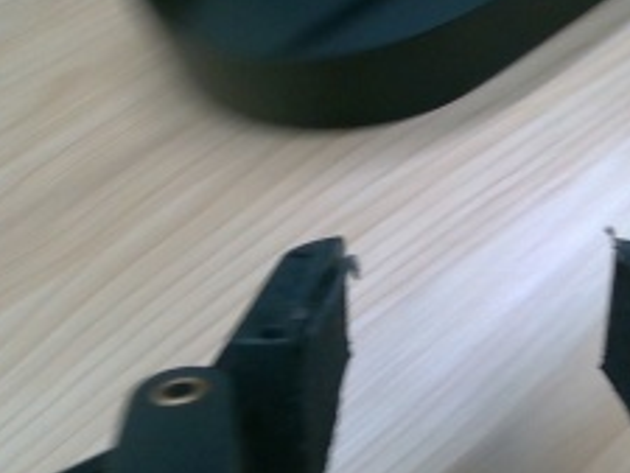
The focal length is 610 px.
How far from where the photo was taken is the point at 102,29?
27.2 cm

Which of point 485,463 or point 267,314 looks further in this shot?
point 485,463

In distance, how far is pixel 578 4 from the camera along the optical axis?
0.647ft

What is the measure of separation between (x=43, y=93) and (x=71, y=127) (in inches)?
1.10

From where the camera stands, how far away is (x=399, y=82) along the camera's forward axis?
0.19 meters

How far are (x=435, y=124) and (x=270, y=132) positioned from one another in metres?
0.06

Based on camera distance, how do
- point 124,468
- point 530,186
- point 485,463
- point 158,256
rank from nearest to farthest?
1. point 124,468
2. point 485,463
3. point 530,186
4. point 158,256

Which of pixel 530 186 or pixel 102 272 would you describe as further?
pixel 102 272

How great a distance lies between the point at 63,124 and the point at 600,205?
0.623ft

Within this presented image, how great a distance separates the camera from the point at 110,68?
25.3 cm

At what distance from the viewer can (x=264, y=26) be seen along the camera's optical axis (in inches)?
9.42

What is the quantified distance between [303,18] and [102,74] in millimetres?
81

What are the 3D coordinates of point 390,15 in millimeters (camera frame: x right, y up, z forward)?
(28, 82, 225)

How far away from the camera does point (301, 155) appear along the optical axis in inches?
7.84

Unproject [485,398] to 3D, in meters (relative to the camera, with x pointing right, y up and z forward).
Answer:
(0.040, -0.038, 0.137)

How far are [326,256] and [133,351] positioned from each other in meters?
0.10

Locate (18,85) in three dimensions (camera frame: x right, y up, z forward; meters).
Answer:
(-0.114, 0.059, 0.263)

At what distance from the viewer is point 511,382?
137 mm

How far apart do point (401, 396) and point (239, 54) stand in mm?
111

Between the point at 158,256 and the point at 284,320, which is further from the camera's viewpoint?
the point at 158,256

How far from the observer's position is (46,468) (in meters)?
0.16

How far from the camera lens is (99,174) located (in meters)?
0.22

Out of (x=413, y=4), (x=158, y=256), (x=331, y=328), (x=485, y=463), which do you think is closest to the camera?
(x=331, y=328)
